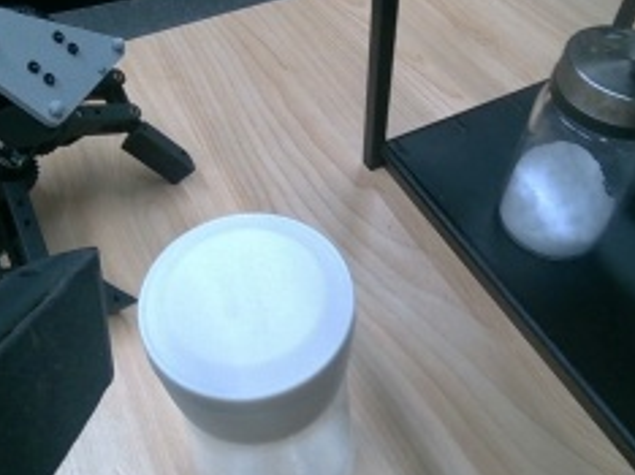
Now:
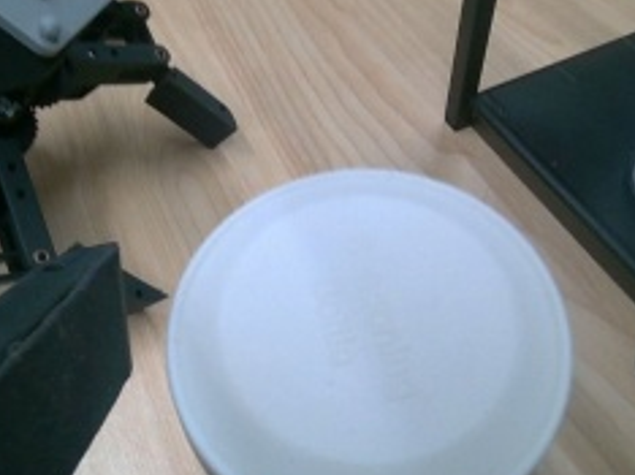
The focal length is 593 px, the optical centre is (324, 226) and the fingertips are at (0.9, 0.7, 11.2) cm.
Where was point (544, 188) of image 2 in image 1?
[434, 216]
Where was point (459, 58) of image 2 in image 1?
[369, 113]
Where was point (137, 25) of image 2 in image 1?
[114, 88]
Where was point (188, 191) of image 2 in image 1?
[155, 218]
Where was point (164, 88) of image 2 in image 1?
[136, 137]
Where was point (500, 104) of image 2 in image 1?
[404, 150]
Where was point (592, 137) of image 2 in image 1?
[476, 176]
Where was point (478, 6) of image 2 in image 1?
[379, 73]
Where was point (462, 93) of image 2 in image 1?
[373, 141]
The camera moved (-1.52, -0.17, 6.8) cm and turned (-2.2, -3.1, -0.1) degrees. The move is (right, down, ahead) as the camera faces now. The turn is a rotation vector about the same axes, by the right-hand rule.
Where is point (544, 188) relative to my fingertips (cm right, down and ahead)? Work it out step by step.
In image 1: (434, 216)
Lens distortion: small
Without the rotation = (434, 216) rotated by (2.2, 3.1, 0.1) degrees = (468, 193)
Parallax in x = 468 - 544 = -76 px
Pixels from centre = 468 - 324 = 144 px
Depth = (focal length × move right - pixels from centre × move ahead) / parallax = (593 × (-1.52) - 144 × 6.8) / (-76) = (-901.36 - 979.2) / (-76) = -1880.56 / (-76) = 24.7 cm
Right of the camera = (x - centre x) × depth / focal length = (544 - 324) × 24.7 / 593 = 9.2 cm
Down from the camera = (y - centre y) × depth / focal length = (188 - 226) × 24.7 / 593 = -1.6 cm
From the fingertips = (right, down, depth) - fingertips = (9.2, -1.6, 24.7) - (0.9, 0.7, 11.2) = (8.3, -2.3, 13.5) cm
Between the fingers? no
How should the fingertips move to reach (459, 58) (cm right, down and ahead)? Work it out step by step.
In image 1: (369, 113)
Lens distortion: small
Without the rotation = (369, 113) rotated by (2.2, 3.1, 0.1) degrees = (402, 89)
Parallax in x = 402 - 459 = -57 px
Pixels from centre = 402 - 324 = 78 px
Depth = (focal length × move right - pixels from centre × move ahead) / parallax = (593 × (-1.52) - 78 × 6.8) / (-57) = (-901.36 - 530.4) / (-57) = -1431.76 / (-57) = 25.1 cm
Right of the camera = (x - centre x) × depth / focal length = (459 - 324) × 25.1 / 593 = 5.7 cm
Down from the camera = (y - centre y) × depth / focal length = (58 - 226) × 25.1 / 593 = -7.1 cm
From the fingertips = (right, down, depth) - fingertips = (5.7, -7.1, 25.1) - (0.9, 0.7, 11.2) = (4.8, -7.8, 13.9) cm
Between the fingers? no
